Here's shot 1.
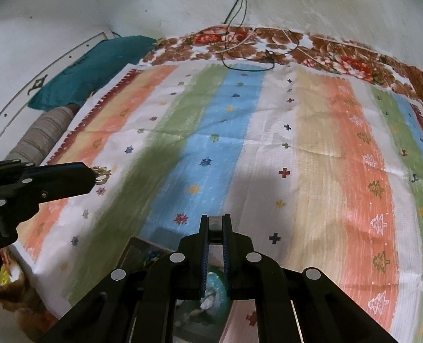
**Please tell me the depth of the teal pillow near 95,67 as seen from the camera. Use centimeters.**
63.6 centimeters

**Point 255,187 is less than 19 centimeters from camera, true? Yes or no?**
no

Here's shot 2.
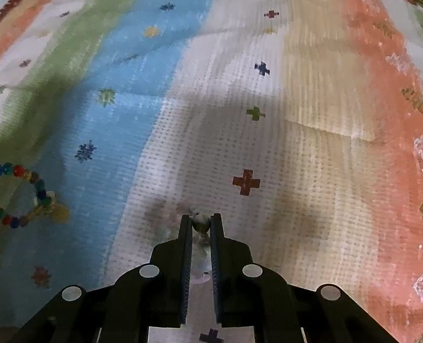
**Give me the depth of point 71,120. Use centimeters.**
21.5 centimeters

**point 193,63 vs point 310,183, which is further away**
point 193,63

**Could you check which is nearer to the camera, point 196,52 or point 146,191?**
point 146,191

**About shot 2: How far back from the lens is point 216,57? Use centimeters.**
23.1 centimeters

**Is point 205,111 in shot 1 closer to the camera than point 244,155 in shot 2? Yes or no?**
no

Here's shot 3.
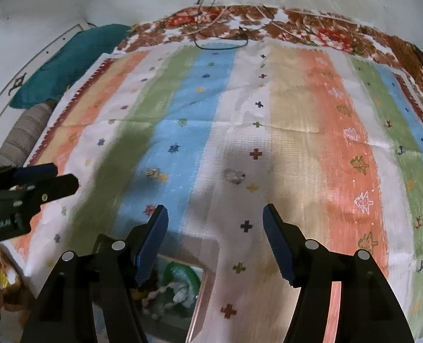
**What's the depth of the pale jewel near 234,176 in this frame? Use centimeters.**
27.5 centimeters

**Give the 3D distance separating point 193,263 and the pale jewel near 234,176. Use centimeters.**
13.8 centimeters

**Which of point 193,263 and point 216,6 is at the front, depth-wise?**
point 193,263

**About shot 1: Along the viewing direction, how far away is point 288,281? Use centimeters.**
6.6 centimeters

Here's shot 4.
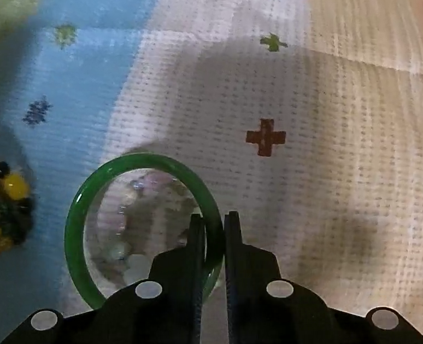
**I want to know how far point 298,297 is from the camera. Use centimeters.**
7.8 centimeters

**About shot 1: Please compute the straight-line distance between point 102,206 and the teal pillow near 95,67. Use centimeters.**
69.5 centimeters

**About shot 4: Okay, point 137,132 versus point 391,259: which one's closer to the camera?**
point 391,259

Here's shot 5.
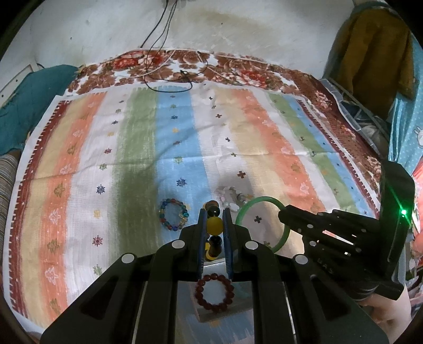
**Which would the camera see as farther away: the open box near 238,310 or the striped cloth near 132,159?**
the striped cloth

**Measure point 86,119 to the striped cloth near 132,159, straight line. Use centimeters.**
27.6 centimeters

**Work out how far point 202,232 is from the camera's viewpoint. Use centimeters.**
9.2 centimeters

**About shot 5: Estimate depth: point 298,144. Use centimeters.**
52.3 centimeters

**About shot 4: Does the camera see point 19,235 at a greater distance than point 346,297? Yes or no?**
yes

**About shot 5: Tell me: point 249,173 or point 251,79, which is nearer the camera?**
point 249,173

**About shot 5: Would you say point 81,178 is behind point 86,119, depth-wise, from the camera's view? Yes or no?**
no

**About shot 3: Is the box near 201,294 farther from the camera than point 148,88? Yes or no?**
no

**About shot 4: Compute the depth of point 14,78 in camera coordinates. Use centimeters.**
20.0 centimeters

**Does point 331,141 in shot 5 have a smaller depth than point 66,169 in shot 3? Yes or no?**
no

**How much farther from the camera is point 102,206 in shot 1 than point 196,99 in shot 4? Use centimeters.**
13.2 centimeters

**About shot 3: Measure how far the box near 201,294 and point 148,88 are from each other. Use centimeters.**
47.4 centimeters

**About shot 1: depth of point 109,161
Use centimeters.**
38.6 centimeters

